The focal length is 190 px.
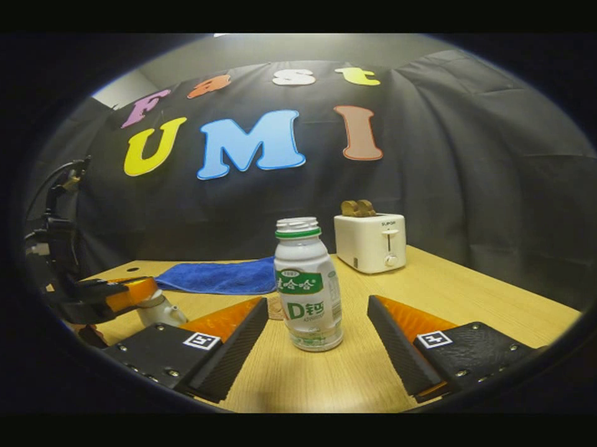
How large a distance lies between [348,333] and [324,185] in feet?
1.538

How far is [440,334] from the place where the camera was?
5.5 cm

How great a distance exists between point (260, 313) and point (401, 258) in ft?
1.193

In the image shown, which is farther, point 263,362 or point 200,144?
point 200,144

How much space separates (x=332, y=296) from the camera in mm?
157

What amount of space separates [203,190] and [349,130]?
52.0 centimetres

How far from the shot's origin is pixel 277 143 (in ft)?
1.718

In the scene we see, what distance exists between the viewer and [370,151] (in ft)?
1.766

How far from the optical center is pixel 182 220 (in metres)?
0.568

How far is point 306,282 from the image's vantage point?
147 millimetres

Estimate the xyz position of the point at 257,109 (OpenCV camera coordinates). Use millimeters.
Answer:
(-140, -442, 501)

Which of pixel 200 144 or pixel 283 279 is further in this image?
pixel 200 144

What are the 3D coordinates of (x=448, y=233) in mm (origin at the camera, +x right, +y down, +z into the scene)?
(596, 29, 560)

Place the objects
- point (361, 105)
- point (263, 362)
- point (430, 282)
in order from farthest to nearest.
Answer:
point (361, 105)
point (430, 282)
point (263, 362)

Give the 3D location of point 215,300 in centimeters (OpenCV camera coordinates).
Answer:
(-15.7, 15.8, 29.7)

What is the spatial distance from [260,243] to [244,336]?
502 millimetres

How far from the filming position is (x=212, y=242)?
58.2 cm

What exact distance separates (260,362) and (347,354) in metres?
0.097

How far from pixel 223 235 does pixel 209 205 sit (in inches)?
4.87

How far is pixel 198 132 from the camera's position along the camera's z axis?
50.1cm

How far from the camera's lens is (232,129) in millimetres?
506

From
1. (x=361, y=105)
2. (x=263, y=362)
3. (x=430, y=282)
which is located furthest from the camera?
(x=361, y=105)

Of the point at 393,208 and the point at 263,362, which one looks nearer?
the point at 263,362
